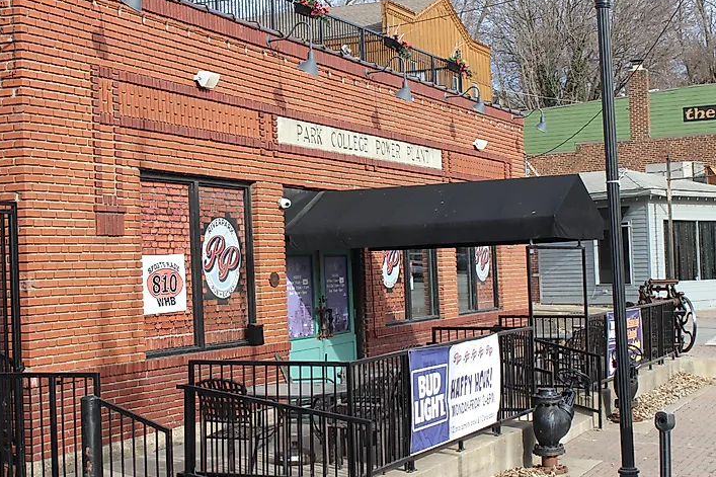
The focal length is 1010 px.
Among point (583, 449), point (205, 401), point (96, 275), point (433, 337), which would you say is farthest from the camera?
point (433, 337)

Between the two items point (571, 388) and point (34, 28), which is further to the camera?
point (571, 388)

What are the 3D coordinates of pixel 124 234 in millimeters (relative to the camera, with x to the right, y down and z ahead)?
(-2381, -41, 10294)

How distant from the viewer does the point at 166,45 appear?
11.1 m

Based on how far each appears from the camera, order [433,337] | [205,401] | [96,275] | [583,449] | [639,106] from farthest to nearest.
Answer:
[639,106] → [433,337] → [583,449] → [96,275] → [205,401]

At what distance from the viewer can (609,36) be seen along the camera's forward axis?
811 cm

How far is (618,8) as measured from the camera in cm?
5005

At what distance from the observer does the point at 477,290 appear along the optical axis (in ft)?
62.3

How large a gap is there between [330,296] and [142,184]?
4685 mm

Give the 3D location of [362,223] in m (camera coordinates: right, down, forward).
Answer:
(0.05, -0.19, 12.95)

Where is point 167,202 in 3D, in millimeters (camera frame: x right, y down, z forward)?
(-2092, -401, 11113)

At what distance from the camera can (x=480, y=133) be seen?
19.2 m

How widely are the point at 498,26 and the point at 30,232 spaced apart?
43133mm

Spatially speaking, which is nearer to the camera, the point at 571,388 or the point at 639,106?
the point at 571,388

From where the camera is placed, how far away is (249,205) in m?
12.4

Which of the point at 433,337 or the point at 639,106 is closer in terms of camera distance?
the point at 433,337

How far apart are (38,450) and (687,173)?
31882 millimetres

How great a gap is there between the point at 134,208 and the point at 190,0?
125 inches

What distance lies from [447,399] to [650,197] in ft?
72.6

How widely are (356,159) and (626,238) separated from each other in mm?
17848

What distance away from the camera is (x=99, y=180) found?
33.0 feet

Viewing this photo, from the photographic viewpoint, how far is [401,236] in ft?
41.4

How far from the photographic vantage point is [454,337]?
17.3 metres
